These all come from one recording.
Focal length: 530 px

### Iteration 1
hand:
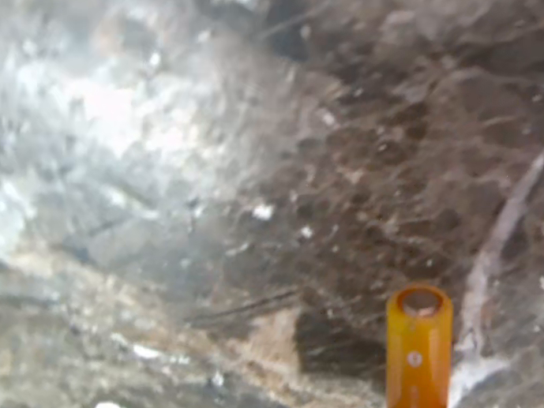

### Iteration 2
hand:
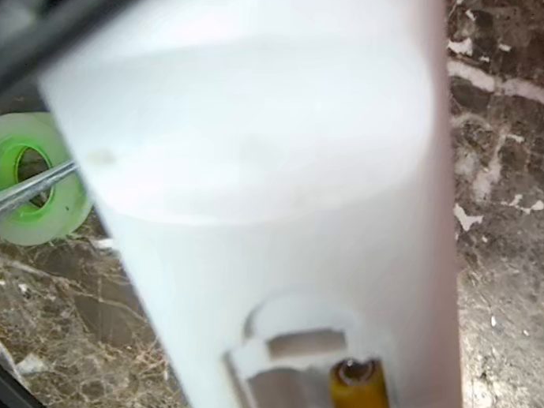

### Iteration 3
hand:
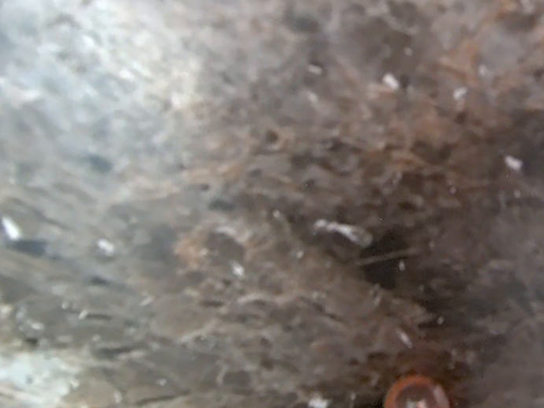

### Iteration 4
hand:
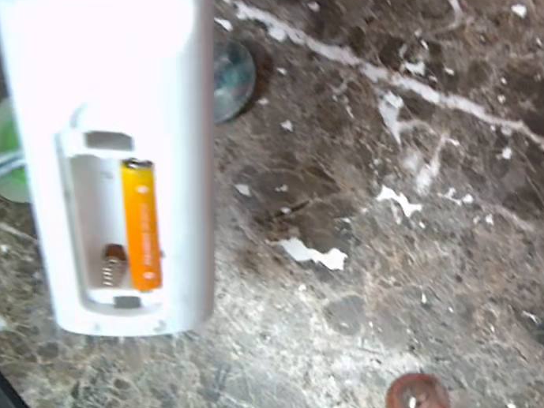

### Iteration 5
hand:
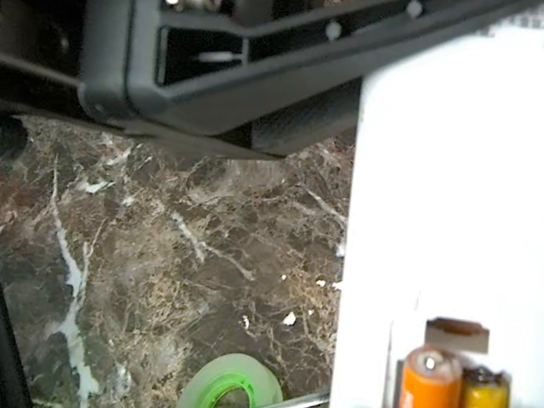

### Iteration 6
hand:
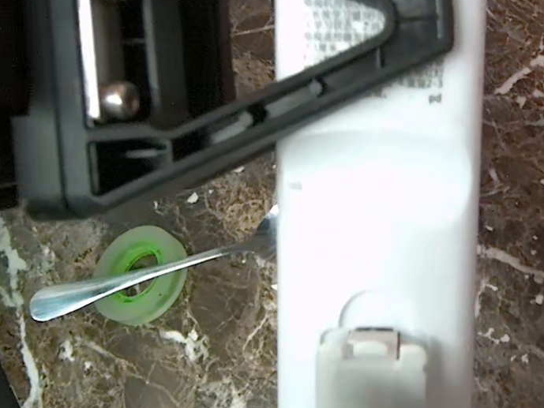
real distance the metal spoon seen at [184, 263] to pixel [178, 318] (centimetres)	2.7
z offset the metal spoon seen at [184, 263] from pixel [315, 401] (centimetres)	19.6
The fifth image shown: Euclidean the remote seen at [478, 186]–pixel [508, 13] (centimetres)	3.1
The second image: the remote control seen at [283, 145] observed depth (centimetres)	6.6
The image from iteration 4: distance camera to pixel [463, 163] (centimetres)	21.6
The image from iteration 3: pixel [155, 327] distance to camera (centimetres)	9.1
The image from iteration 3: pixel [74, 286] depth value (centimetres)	8.9
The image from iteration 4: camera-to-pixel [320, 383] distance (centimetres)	23.8
